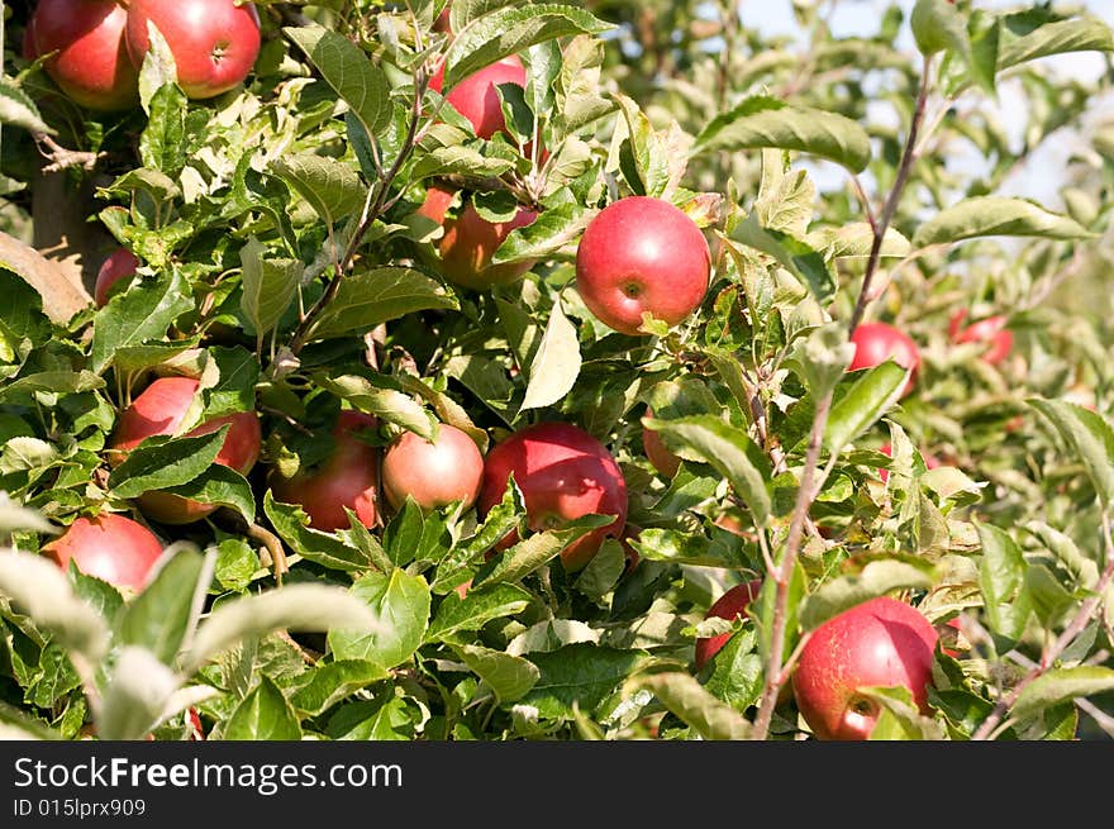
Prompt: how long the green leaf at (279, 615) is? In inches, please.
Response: 2.8 in

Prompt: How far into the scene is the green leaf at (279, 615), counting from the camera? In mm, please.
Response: 744 mm

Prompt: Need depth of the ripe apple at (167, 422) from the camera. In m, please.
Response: 1.051 m

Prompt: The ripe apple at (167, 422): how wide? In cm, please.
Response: 8.3 cm

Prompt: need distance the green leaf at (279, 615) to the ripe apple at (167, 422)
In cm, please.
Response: 33.6 cm

